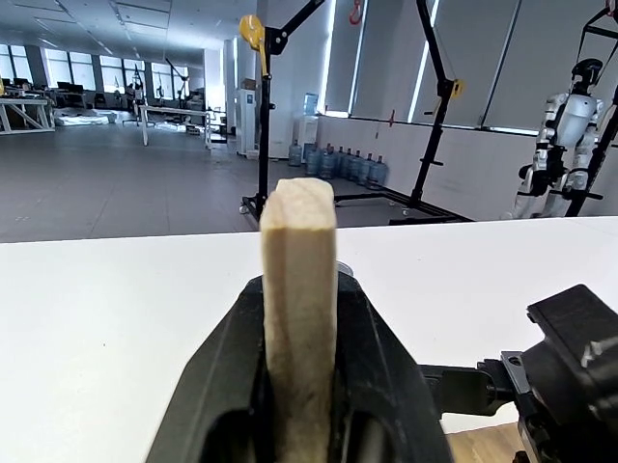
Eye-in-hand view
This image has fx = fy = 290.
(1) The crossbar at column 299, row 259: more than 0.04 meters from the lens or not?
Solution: Yes.
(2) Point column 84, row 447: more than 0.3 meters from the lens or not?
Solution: No.
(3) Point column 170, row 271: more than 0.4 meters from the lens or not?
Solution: No.
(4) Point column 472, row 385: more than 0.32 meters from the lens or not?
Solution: No.
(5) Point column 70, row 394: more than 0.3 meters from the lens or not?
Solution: No.
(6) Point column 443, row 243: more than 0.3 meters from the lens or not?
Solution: Yes.
